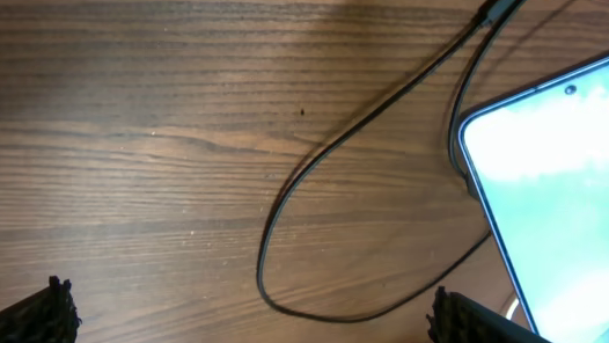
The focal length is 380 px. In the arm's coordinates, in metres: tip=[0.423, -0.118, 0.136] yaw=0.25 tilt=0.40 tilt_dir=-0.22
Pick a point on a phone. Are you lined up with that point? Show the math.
Phone: at (543, 141)
Going straight down, the gripper lands at: (163, 89)
Offset right in the image ≈ 0.119 m
Offset up in the image ≈ 0.013 m (measured parallel to the ground, though from here the point appears below the landing spot)
Image right, in the arm's axes = (cos(yaw), sin(yaw)) = (cos(0.25), sin(0.25)) = (0.969, 0.247)
Image up, in the arm's axes = (-sin(yaw), cos(yaw)) = (-0.247, 0.969)
Move = offset right × image right + offset up × image up = 0.119 × (0.969, 0.247) + 0.013 × (-0.247, 0.969) = (0.112, 0.042) m
Goal = tip + move = (0.423, -0.118) + (0.112, 0.042) = (0.535, -0.076) m
Length of the move = √(0.112² + 0.042²) = 0.120 m
Lined up (within 0.02 m)? 0.120 ≥ 0.02, so no
